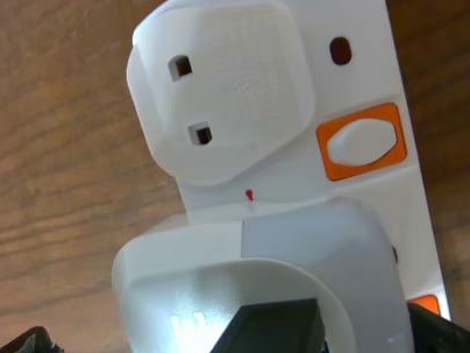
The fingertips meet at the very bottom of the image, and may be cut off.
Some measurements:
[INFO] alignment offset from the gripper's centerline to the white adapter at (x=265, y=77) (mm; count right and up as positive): [14, 62]
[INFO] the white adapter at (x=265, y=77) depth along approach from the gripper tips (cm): 2.8
